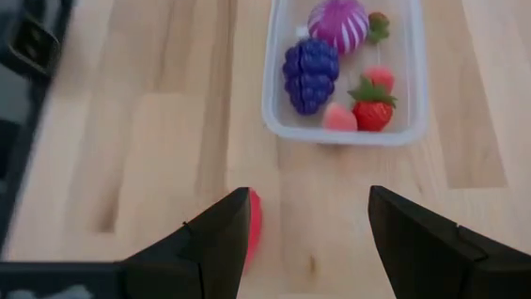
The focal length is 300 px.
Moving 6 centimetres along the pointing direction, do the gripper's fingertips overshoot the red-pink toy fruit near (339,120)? No.
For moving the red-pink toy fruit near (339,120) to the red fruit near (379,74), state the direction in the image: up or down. up
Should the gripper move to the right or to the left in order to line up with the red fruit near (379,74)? right
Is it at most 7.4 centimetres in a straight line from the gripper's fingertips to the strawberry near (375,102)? No.
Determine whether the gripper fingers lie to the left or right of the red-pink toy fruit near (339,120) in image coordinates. left
